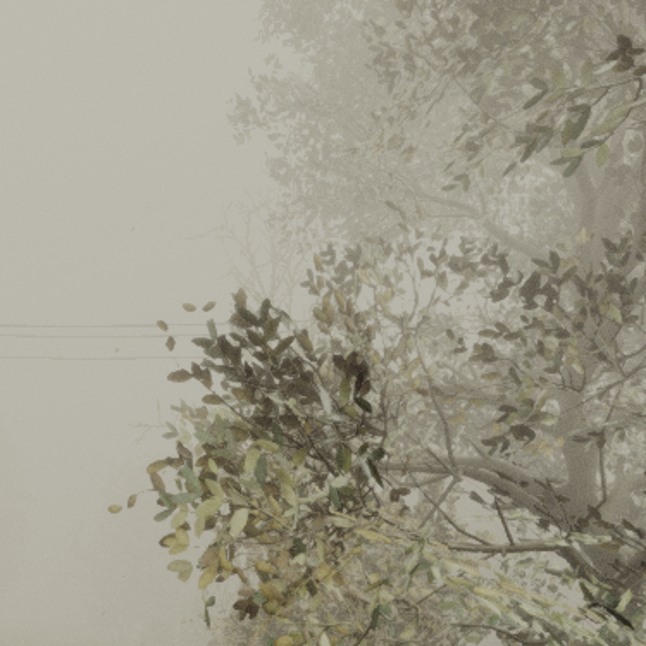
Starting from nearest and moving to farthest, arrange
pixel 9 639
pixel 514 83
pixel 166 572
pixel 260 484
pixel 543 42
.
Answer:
pixel 260 484 → pixel 543 42 → pixel 514 83 → pixel 9 639 → pixel 166 572

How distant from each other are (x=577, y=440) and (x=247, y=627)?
6673mm

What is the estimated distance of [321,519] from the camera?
3.61m

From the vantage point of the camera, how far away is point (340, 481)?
3172 millimetres

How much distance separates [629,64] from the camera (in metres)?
3.46

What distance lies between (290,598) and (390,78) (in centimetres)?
594

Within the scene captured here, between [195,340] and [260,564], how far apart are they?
4.81 ft

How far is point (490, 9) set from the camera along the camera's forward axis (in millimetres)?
5529

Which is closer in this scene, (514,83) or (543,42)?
(543,42)

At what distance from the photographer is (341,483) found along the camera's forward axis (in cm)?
315

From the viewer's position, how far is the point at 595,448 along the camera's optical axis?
788 cm

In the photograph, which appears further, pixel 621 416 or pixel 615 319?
pixel 621 416

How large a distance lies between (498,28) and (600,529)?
601 centimetres

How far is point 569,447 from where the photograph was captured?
7.99 meters

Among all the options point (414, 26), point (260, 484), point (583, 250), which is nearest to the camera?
point (260, 484)

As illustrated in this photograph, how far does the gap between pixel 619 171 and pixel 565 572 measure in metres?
5.08

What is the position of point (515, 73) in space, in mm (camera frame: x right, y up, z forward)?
(1962, 2531, 6332)

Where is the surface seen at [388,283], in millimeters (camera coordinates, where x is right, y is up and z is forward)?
(727, 405, 6651)

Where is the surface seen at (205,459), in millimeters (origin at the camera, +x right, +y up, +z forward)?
(-832, -971, 3708)

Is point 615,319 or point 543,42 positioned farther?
point 543,42

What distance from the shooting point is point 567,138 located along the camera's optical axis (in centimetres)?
402

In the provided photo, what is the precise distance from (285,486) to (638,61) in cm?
491
